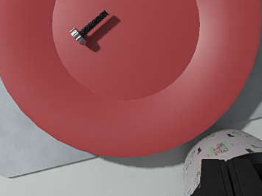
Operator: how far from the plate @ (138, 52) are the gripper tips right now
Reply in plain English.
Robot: 5.5 inches, roughly.
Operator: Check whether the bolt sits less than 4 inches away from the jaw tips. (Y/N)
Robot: N.
